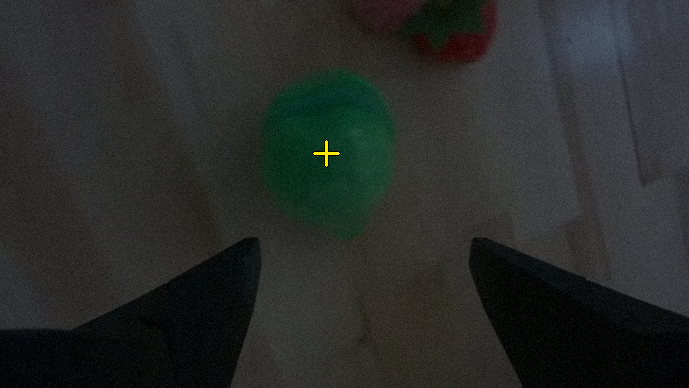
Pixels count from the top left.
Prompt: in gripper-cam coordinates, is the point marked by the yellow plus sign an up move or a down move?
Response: up

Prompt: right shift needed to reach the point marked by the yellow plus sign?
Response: no

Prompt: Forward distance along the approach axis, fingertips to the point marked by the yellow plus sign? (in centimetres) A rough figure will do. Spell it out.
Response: one centimetre

